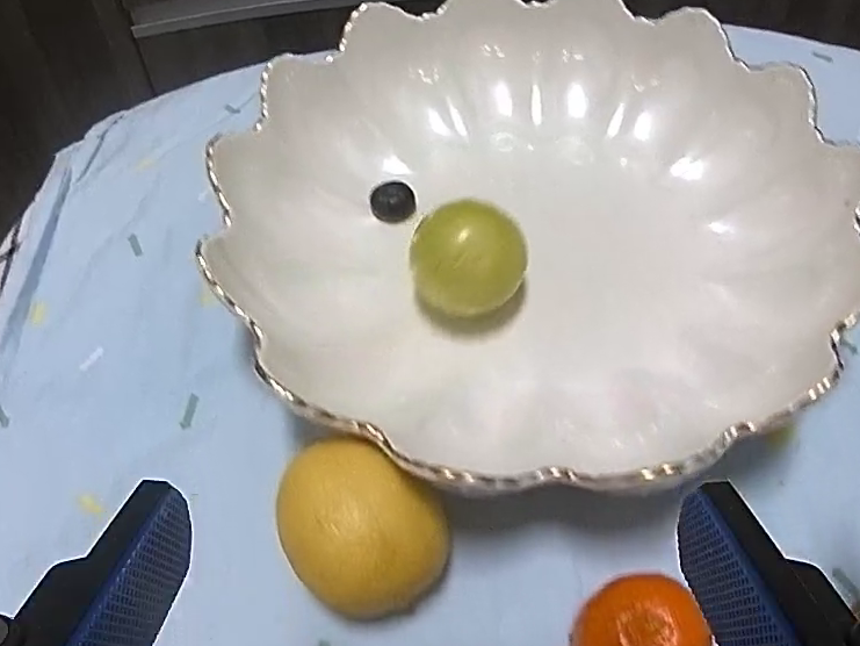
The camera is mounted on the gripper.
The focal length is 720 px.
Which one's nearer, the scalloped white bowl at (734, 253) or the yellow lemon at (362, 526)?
The yellow lemon.
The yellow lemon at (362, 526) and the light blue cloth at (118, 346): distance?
Approx. 169 mm.
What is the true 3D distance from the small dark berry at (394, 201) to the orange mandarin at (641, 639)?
Approx. 222 mm.
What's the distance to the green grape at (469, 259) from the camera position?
Approx. 288 mm.
